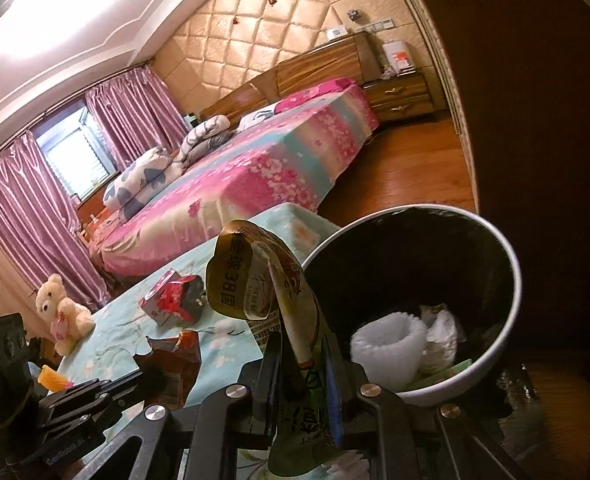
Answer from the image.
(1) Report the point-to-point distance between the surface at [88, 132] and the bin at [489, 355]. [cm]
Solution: 383
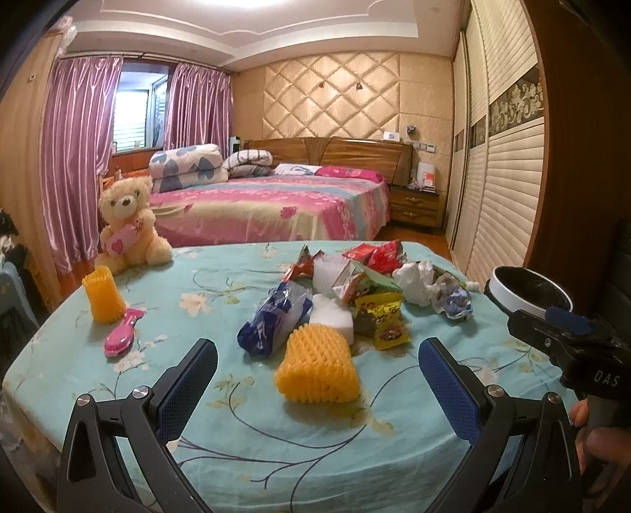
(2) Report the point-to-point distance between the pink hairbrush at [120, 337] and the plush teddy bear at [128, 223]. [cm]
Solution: 29
